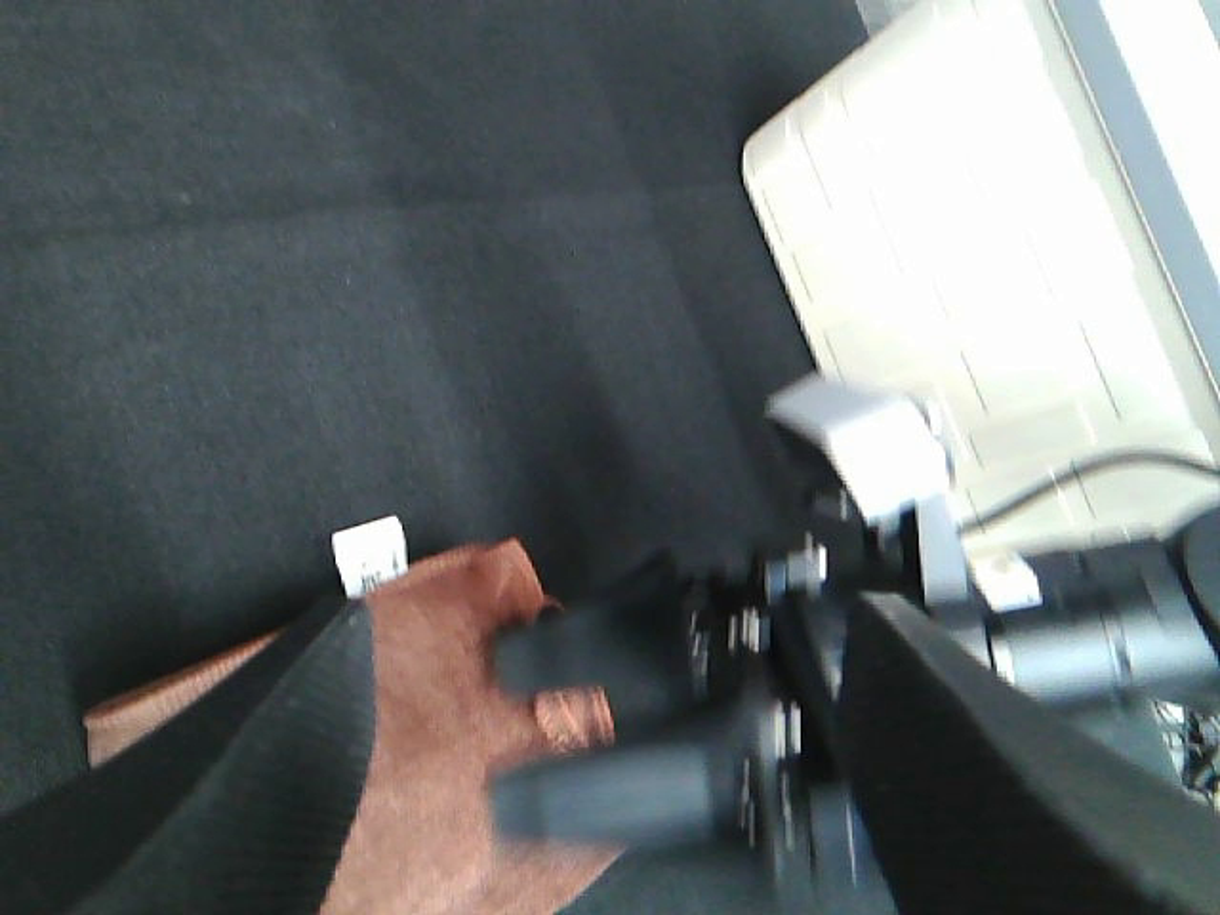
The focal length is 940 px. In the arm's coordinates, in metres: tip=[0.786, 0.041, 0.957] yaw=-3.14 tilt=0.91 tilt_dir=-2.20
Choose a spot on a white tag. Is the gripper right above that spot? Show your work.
White tag: at (368, 557)
Where the gripper would land: (144, 702)
Offset right in the picture ~ 0.070 m
Offset up in the picture ~ 0.053 m
Picture right, in the arm's axes = (cos(yaw), sin(yaw)) = (cos(-3.14), sin(-3.14)) = (-1.000, -0.002)
Picture up, in the arm's axes = (-sin(yaw), cos(yaw)) = (0.002, -1.000)
Move = offset right * picture right + offset up * picture up = 0.070 * (-1.000, -0.002) + 0.053 * (0.002, -1.000) = (-0.070, -0.053) m
Target = tip + move = (0.786, 0.041) + (-0.070, -0.053) = (0.716, -0.012) m
Length of the move = sqrt((-0.070)**2 + (-0.053)**2) = 0.088 m
Lined up (within 0.02 m)? 0.088 >= 0.02, so no
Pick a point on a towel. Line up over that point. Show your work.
Towel: at (437, 763)
Where the gripper would land: (144, 702)
Offset right in the picture ~ 0.099 m
Offset up in the picture ~ -0.017 m
Picture right, in the arm's axes = (cos(yaw), sin(yaw)) = (cos(-3.14), sin(-3.14)) = (-1.000, -0.002)
Picture up, in the arm's axes = (-sin(yaw), cos(yaw)) = (0.002, -1.000)
Move = offset right * picture right + offset up * picture up = 0.099 * (-1.000, -0.002) + (-0.017) * (0.002, -1.000) = (-0.099, 0.017) m
Target = tip + move = (0.786, 0.041) + (-0.099, 0.017) = (0.687, 0.058) m
Length of the move = sqrt((-0.099)**2 + 0.017**2) = 0.100 m
Lined up before the move (within 0.02 m)? 0.100 >= 0.02, so no
